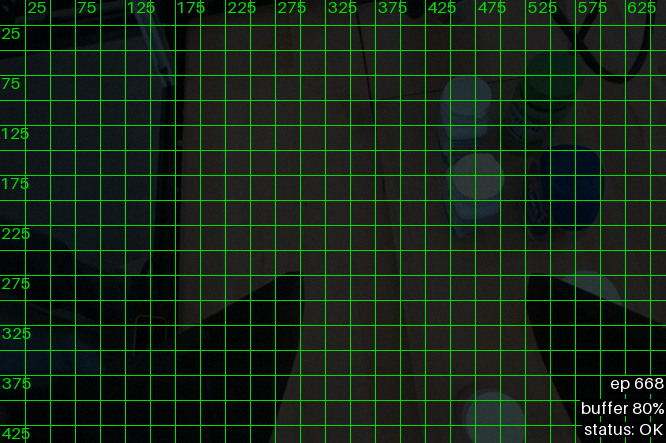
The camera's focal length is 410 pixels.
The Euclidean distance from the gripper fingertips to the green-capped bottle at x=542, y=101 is 27cm.
